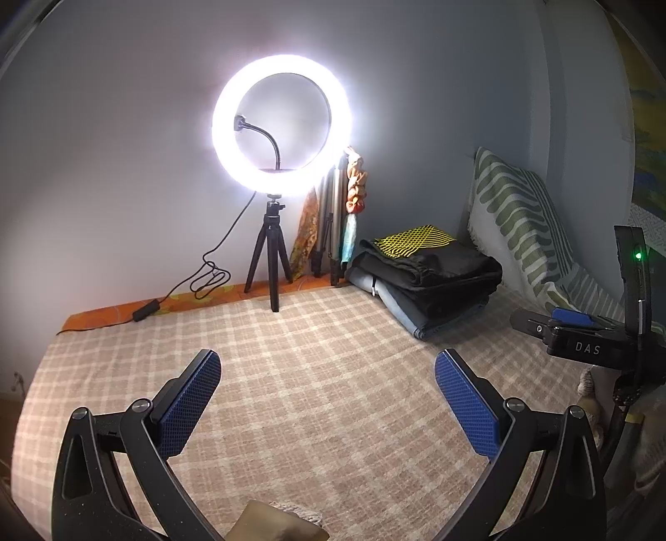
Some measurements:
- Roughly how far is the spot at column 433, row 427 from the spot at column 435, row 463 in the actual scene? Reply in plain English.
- The real-world distance between the spot at column 433, row 427 and the spot at column 435, row 463 is approximately 54 millimetres.
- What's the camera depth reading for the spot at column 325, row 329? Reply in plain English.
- Judging by eye, the spot at column 325, row 329 is 438 millimetres from the camera.
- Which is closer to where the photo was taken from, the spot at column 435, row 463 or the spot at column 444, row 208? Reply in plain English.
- Of the spot at column 435, row 463 and the spot at column 444, row 208, the lower depth value goes to the spot at column 435, row 463.
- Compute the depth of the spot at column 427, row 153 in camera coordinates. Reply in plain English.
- The spot at column 427, row 153 appears at a camera distance of 634 millimetres.
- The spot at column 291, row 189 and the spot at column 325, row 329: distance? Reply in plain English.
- The spot at column 291, row 189 and the spot at column 325, row 329 are 262 millimetres apart.
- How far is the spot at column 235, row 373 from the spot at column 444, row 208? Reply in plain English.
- Measured point to point, the spot at column 235, row 373 and the spot at column 444, row 208 are 743 millimetres apart.
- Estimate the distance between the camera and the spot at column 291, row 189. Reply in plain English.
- The range from the camera to the spot at column 291, row 189 is 454 millimetres.
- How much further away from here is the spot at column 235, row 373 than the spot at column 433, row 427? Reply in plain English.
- Measured from the camera, the spot at column 235, row 373 sits behind the spot at column 433, row 427 by 66 millimetres.
